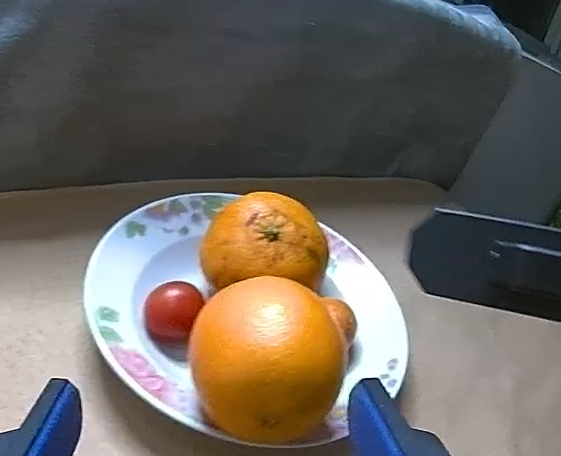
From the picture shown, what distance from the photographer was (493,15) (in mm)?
432

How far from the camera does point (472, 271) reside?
0.096m

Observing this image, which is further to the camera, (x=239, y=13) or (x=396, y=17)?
(x=396, y=17)

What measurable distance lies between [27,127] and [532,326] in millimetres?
409

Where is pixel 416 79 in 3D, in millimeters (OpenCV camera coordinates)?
(119, -126, 386)

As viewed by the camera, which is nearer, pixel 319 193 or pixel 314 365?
pixel 314 365

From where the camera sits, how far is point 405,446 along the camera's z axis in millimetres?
87

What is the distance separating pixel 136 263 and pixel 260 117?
0.471ft

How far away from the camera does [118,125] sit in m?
0.279

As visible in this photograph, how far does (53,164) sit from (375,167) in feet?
0.924

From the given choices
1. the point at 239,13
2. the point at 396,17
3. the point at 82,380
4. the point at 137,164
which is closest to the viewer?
the point at 82,380

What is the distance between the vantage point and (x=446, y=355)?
304 millimetres

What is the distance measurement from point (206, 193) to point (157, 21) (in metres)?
0.132

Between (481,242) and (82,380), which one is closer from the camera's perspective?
(481,242)

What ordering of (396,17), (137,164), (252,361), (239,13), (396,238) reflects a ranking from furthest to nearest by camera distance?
(396,238)
(396,17)
(137,164)
(239,13)
(252,361)

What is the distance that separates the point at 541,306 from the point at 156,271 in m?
0.218

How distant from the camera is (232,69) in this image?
300mm

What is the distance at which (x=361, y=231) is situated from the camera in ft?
1.237

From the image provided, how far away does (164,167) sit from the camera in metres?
0.323

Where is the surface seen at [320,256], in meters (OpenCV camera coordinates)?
(0.022, 0.016, 0.264)

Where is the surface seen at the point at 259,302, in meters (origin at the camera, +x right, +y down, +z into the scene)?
(-0.008, 0.028, 0.182)

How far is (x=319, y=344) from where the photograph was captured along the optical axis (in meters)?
0.171

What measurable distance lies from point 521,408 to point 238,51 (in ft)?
1.003
